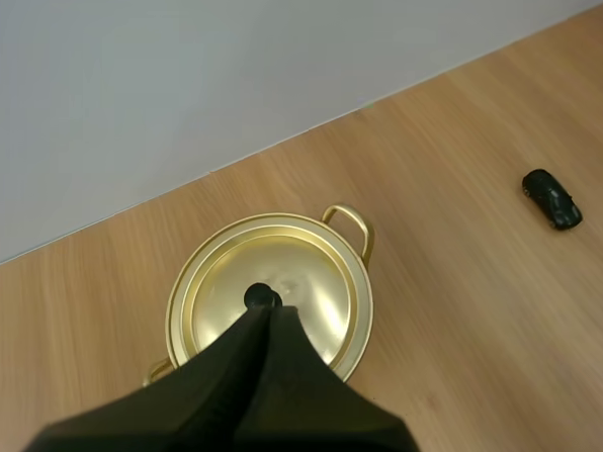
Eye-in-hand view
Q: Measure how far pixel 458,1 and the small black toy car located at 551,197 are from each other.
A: ~23.0 cm
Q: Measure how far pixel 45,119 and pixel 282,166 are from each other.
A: ~23.3 cm
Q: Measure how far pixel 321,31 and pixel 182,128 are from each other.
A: ~16.8 cm
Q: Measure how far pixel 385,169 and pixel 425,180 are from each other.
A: ~4.5 cm
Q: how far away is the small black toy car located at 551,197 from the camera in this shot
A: ~37.3 cm
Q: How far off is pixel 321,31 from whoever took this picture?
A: ~37.3 cm
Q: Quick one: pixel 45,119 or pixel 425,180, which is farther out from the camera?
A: pixel 425,180
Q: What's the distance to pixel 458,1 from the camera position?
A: ~40.9 cm
